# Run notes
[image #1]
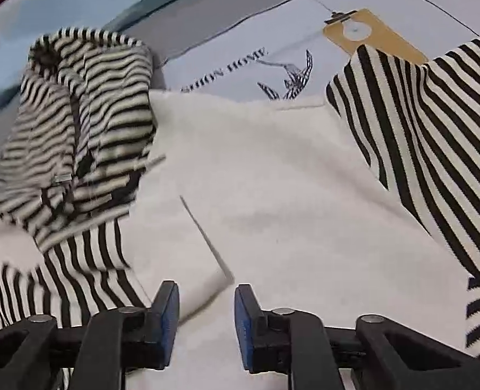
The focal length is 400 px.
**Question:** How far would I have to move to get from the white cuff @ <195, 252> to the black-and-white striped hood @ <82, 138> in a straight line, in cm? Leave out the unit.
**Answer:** 20.1

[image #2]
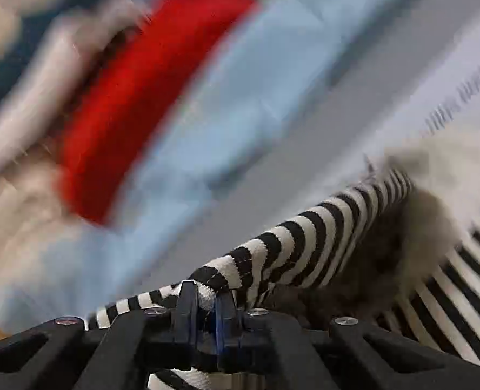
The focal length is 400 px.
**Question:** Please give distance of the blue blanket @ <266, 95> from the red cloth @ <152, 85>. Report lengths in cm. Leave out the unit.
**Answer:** 20.2

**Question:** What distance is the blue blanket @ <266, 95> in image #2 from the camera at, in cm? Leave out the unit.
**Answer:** 61.6

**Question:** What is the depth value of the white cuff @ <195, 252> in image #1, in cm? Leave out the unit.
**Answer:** 29.9

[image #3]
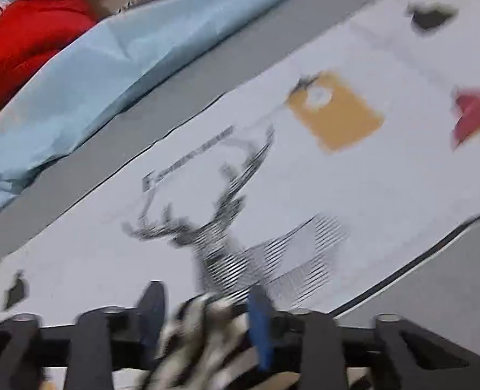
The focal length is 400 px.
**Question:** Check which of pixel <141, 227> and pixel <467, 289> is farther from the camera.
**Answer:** pixel <141, 227>

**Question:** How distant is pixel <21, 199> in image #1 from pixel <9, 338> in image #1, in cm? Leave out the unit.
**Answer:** 33.7

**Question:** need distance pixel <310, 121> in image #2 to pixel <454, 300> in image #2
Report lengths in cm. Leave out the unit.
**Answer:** 36.4

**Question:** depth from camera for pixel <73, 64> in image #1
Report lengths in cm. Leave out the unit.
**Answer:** 49.4

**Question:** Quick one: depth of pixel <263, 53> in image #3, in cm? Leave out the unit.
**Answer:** 50.6

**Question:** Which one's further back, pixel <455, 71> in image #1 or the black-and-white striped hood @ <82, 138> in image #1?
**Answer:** black-and-white striped hood @ <82, 138> in image #1

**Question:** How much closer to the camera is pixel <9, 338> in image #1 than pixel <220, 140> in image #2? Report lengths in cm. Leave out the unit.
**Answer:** 58.2

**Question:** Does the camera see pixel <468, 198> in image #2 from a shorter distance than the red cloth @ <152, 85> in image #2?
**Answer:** yes

